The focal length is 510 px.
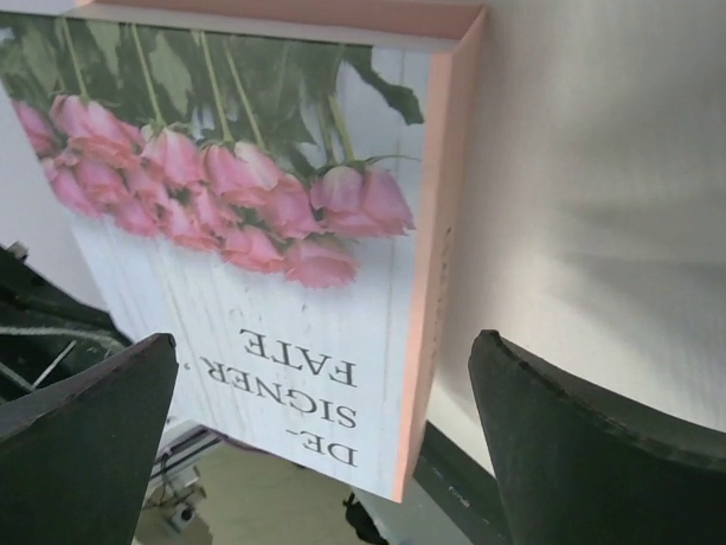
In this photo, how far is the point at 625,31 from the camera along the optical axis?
10.5 centimetres

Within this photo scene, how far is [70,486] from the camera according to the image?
8.5 centimetres

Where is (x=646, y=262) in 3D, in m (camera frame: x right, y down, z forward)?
(0.068, -0.003, 0.129)

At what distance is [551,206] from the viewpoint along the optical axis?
14.7 cm

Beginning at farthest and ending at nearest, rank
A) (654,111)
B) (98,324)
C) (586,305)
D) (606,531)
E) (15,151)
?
(15,151)
(98,324)
(586,305)
(654,111)
(606,531)

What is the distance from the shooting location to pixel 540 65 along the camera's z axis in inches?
4.96

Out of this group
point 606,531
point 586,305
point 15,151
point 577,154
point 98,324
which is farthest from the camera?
point 15,151

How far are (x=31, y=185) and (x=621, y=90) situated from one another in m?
0.829

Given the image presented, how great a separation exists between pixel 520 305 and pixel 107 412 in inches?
5.43

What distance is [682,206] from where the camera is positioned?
0.114 meters

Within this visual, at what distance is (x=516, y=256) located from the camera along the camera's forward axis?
173mm

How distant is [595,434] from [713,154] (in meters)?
0.060

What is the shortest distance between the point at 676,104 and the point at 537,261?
2.67 inches

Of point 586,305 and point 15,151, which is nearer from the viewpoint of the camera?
point 586,305

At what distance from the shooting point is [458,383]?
0.273 meters

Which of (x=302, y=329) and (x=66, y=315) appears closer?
(x=302, y=329)

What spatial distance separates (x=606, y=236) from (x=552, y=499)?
0.069 meters

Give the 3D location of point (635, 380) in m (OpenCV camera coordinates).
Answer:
(0.079, 0.031, 0.154)

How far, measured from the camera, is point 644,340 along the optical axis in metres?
0.143

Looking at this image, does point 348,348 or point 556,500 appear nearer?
point 556,500

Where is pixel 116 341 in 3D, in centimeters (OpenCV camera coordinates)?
(-13.1, 3.6, 26.3)

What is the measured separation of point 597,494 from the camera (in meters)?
0.084

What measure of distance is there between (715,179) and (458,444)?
254 millimetres
